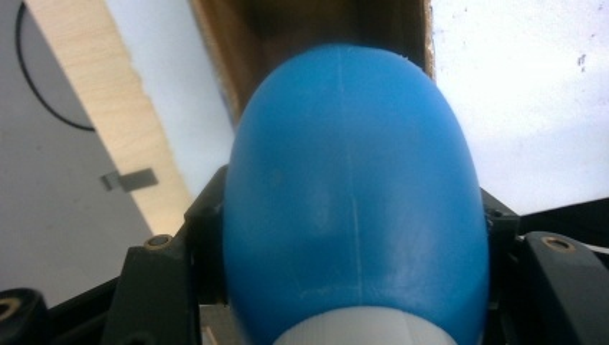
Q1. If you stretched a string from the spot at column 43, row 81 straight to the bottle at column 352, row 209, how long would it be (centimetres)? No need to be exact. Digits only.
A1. 138

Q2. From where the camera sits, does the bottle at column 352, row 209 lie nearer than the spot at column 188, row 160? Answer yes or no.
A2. Yes.

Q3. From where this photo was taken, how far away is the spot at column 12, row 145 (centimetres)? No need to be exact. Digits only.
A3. 114

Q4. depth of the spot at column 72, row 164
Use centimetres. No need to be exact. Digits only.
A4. 118

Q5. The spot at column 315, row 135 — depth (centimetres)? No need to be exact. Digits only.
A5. 7

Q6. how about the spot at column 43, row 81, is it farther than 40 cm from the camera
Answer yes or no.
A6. Yes.

